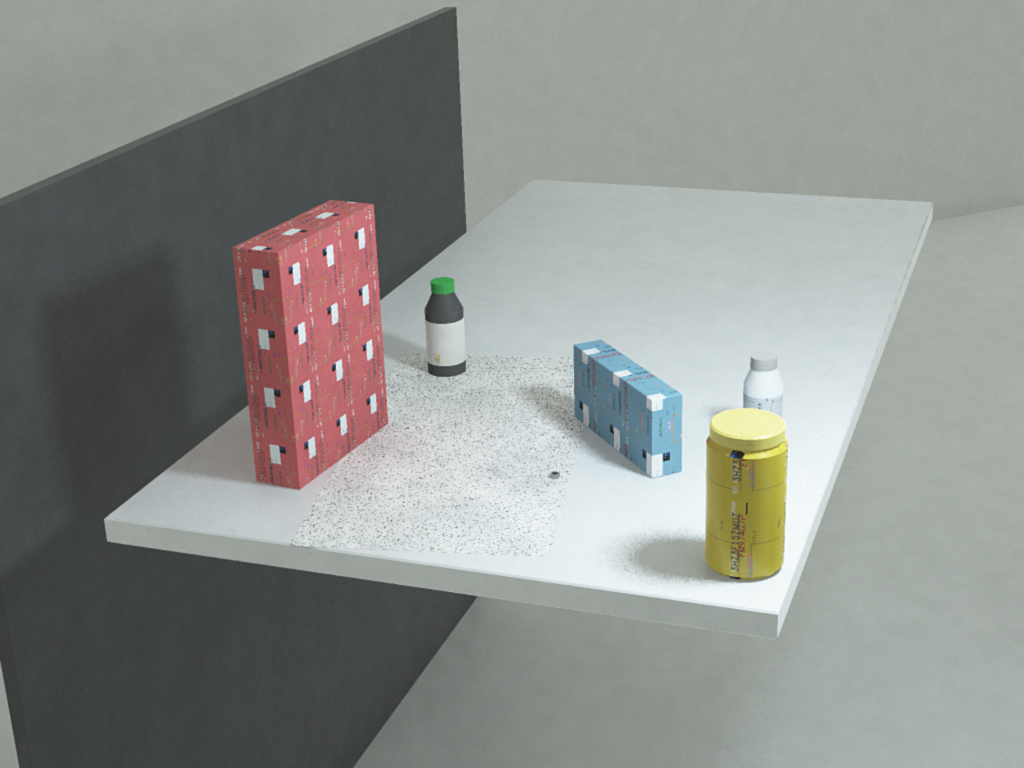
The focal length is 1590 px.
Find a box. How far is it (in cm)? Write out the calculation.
Pixel: (311, 340)
Edges: (302, 214), (321, 473)
Size in the image = √((321 − 302)² + (473 − 214)²) = 260 px
True size ≈ 28.6 cm
Distance = focal length × true size / size in the image = 1590 × 28.6 / 260 = 174.9 cm
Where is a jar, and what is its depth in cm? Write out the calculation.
Pixel: (746, 493)
Edges: (744, 579), (748, 408)
Size in the image = √((748 − 744)² + (579 − 408)²) = 171 px
True size ≈ 16.1 cm
Distance = focal length × true size / size in the image = 1590 × 16.1 / 171 = 149.7 cm
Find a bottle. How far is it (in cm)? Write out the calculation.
Pixel: (445, 330)
Edges: (442, 277), (447, 376)
Size in the image = √((447 − 442)² + (376 − 277)²) = 99 px
True size ≈ 12.7 cm
Distance = focal length × true size / size in the image = 1590 × 12.7 / 99 = 204.0 cm
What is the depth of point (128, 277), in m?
1.933
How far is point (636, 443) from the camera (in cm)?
174.3
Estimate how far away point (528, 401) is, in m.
1.936
